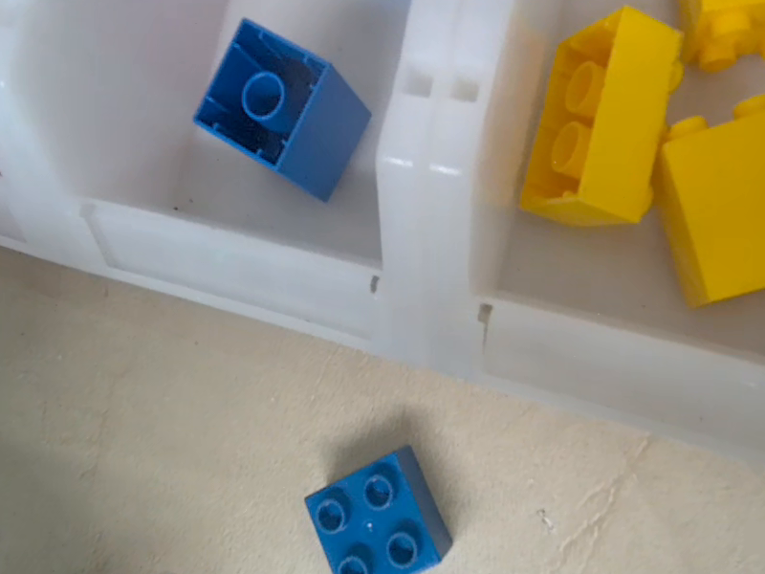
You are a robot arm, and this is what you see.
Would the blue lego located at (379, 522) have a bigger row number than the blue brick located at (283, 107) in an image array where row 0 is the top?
Yes
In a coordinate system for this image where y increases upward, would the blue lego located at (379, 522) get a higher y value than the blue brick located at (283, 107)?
No
